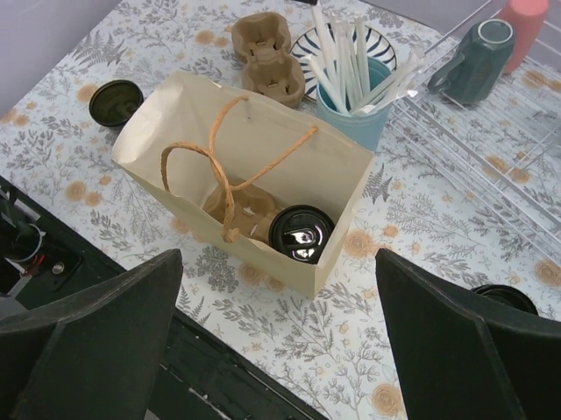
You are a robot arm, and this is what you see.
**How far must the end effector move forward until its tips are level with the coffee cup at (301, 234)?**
17.5 cm.

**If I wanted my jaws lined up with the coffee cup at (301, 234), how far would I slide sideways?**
Right 2.6 cm.

